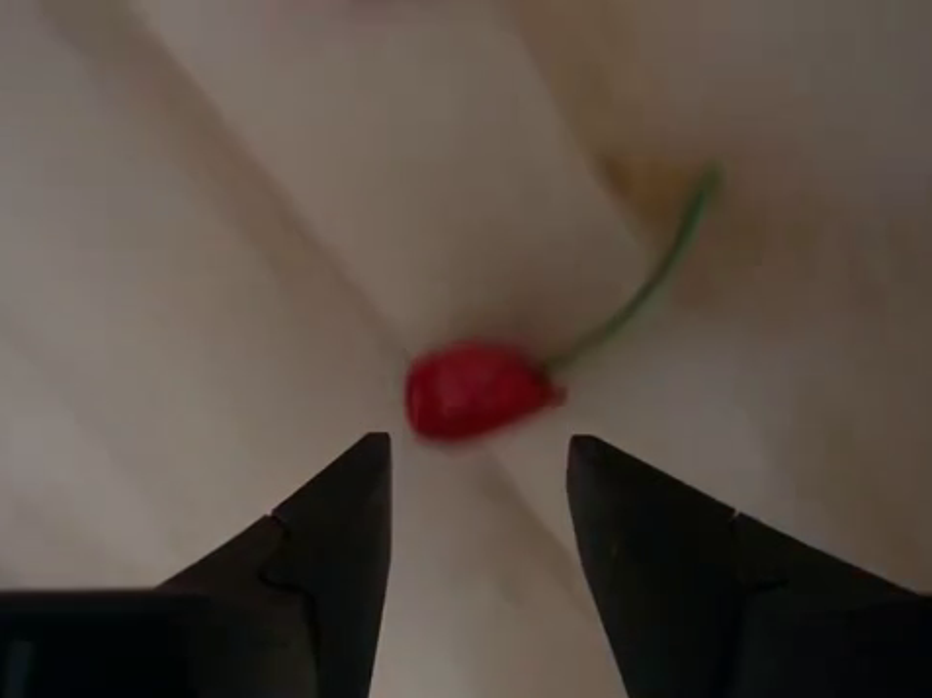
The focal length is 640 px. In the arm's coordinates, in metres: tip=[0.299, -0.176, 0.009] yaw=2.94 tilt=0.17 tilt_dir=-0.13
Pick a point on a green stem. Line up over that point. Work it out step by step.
Green stem: pixel (559, 362)
Where the gripper would land: (484, 448)
Offset right in the picture ≈ 0.013 m
Offset up in the picture ≈ 0.012 m
Picture right, in the arm's axes = (cos(yaw), sin(yaw)) = (cos(2.94), sin(2.94)) = (-0.980, 0.200)
Picture up, in the arm's axes = (-sin(yaw), cos(yaw)) = (-0.200, -0.980)
Move = offset right × picture right + offset up × picture up = 0.013 × (-0.980, 0.200) + 0.012 × (-0.200, -0.980) = (-0.015, -0.009) m
Target = tip + move = (0.299, -0.176) + (-0.015, -0.009) = (0.284, -0.185) m
Distance to move = √((-0.015)² + (-0.009)²) = 0.017 m
Lined up before moving (within 0.02 m)? 0.017 < 0.02, so yes
